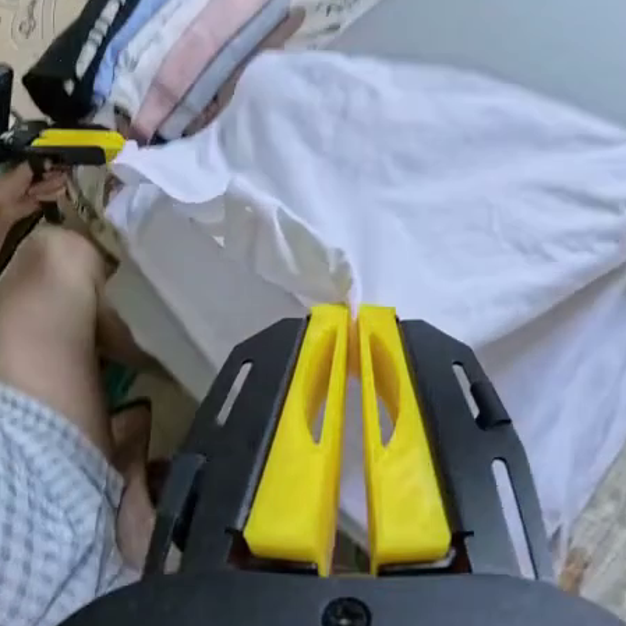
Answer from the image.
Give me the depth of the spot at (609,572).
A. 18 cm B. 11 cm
A
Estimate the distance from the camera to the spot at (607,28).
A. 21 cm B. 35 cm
B
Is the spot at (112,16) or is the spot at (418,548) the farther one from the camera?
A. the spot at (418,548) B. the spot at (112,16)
B
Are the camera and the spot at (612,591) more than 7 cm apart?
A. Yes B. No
A
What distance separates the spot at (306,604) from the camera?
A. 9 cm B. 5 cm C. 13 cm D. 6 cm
B
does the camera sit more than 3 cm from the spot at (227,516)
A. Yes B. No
A
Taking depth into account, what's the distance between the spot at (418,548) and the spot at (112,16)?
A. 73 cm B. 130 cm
A
